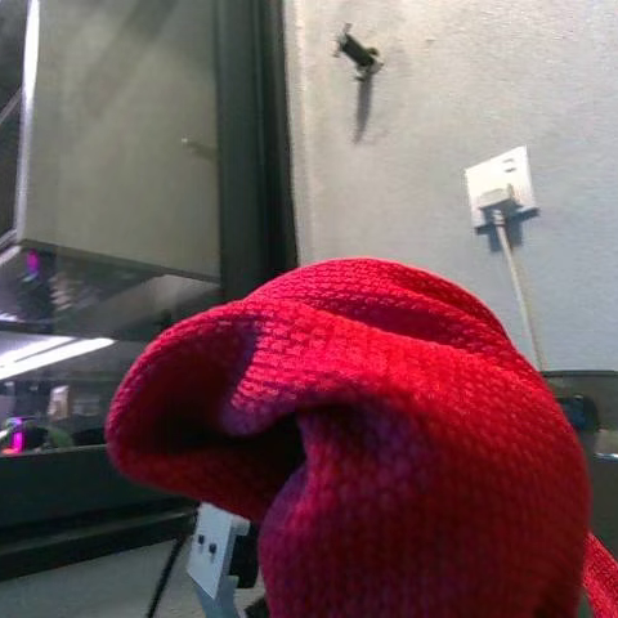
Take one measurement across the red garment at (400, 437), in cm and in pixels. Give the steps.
Real size ≈ 6.4 cm
Edges: (107, 437), (576, 437)
Size in pixels = 576 − 107 = 469 px
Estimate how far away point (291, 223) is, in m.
0.826
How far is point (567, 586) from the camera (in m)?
0.067
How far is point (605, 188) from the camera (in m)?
0.571
